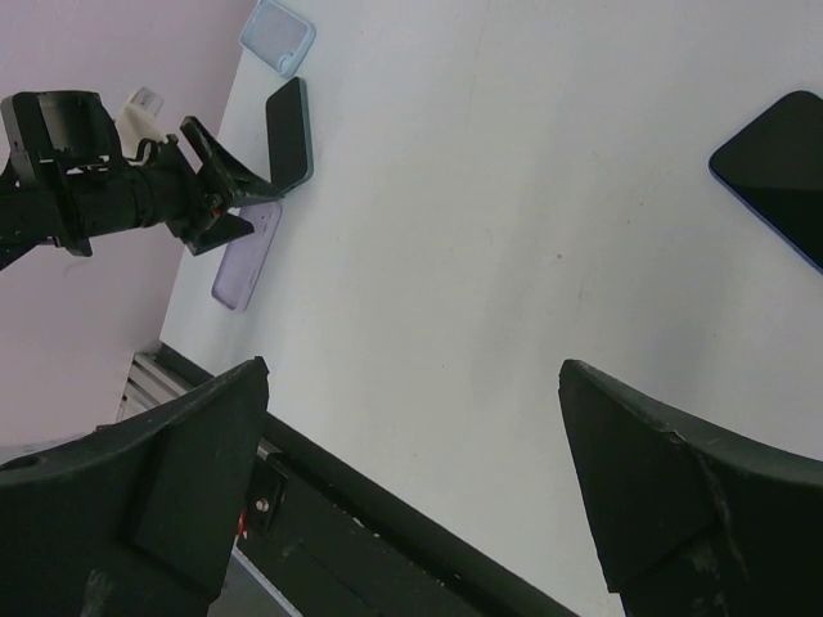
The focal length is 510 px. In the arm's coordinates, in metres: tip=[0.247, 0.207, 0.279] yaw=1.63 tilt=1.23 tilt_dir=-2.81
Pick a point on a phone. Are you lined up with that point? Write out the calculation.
Phone: pixel (769, 163)
Going straight down, the gripper lands at: (633, 402)
Error right in the picture ≈ 0.104 m
Error up in the picture ≈ 0.148 m
Picture right, in the arm's axes = (cos(yaw), sin(yaw)) = (cos(1.63), sin(1.63)) = (-0.059, 0.998)
Picture up, in the arm's axes = (-sin(yaw), cos(yaw)) = (-0.998, -0.059)
Move = error right × picture right + error up × picture up = 0.104 × (-0.059, 0.998) + 0.148 × (-0.998, -0.059) = (-0.154, 0.095) m
New position = tip + move = (0.247, 0.207) + (-0.154, 0.095) = (0.093, 0.302) m
Distance to move = √((-0.154)² + 0.095²) = 0.181 m
Lined up (within 0.02 m)? 0.181 ≥ 0.02, so no
